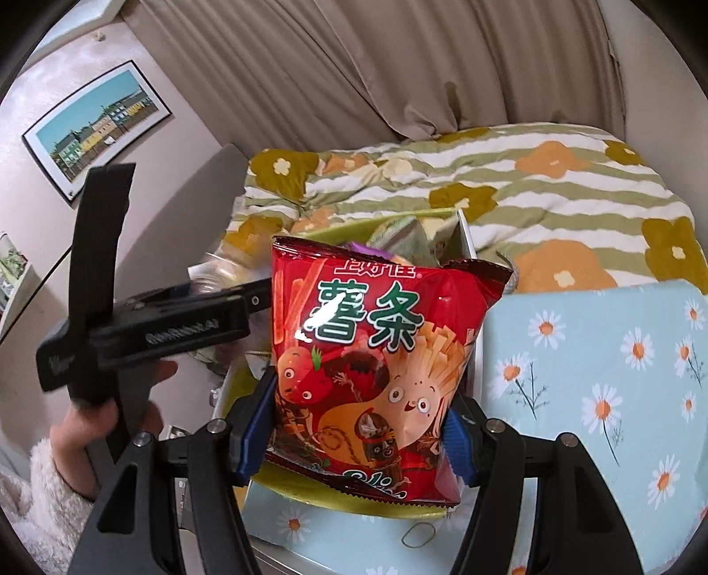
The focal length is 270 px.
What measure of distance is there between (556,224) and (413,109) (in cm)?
85.3

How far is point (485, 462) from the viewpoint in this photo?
0.207ft

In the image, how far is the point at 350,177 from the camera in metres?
0.998

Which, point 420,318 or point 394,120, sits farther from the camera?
point 394,120

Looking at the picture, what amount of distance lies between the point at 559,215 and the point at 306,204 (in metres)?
0.944

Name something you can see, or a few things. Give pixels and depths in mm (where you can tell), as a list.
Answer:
- red snack bag [376, 354]: 92 mm
- pale blue daisy-print lid [620, 367]
- green box [327, 489]

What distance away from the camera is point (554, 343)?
263 mm

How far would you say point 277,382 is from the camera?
0.319 feet

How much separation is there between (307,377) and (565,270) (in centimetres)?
62.7

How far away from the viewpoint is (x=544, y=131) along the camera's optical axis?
0.714 meters

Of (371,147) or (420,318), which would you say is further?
(371,147)

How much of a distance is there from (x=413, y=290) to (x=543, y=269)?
576 millimetres

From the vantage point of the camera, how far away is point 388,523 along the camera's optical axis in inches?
8.61

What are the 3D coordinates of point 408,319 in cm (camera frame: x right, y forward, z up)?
(1.9, 9.4, -0.6)

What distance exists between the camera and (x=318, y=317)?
97 mm

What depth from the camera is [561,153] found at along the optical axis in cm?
62.8

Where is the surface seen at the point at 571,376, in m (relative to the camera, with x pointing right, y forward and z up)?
(0.251, 0.231, -0.086)

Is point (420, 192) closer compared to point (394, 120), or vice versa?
point (420, 192)
